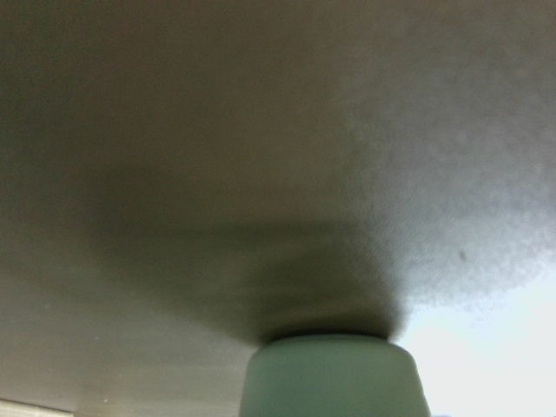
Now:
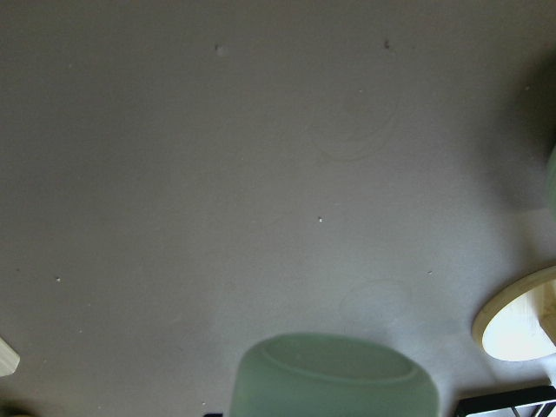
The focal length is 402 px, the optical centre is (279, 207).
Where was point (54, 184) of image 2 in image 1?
[91, 376]
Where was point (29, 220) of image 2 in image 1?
[66, 384]
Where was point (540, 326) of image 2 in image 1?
out of view
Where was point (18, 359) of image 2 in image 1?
out of view
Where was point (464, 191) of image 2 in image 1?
out of view
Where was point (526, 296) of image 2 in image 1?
out of view
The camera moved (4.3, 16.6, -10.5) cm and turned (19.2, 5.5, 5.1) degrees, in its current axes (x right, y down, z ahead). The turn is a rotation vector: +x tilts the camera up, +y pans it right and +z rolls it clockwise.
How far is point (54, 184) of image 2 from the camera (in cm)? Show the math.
Match in image 1: (91, 376)
Lens distortion: small
With the camera's turn undone = (91, 376) rotated by (-19.2, -5.5, -5.1) degrees = (12, 613)
Parallax in y = 613 - 184 = 429 px
Pixels from centre = 613 - 207 = 406 px
Depth = (focal length * move down - pixels from centre * move ahead) / parallax = (402 * 16.6 - 406 * (-10.5)) / 429 = (6673.2 - (-4263)) / 429 = 10936.2 / 429 = 25.5 cm
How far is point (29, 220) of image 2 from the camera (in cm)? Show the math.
Match in image 1: (66, 384)
Lens distortion: small
With the camera's turn undone = (66, 384) rotated by (-19.2, -5.5, -5.1) degrees = (-25, 633)
Parallax in y = 633 - 220 = 413 px
Pixels from centre = 633 - 207 = 426 px
Depth = (focal length * move down - pixels from centre * move ahead) / parallax = (402 * 16.6 - 426 * (-10.5)) / 413 = (6673.2 - (-4473)) / 413 = 11146.2 / 413 = 27.0 cm
